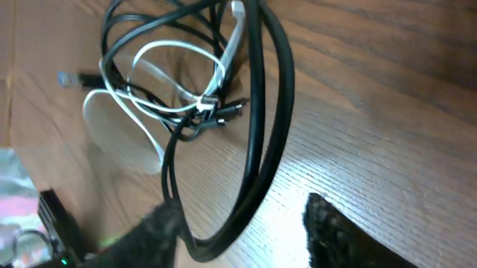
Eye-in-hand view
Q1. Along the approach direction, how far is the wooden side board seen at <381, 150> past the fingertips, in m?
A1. The wooden side board seen at <381, 150>: 0.062 m.

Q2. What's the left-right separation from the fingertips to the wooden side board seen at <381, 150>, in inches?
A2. Looks like 3.6 in to the right.

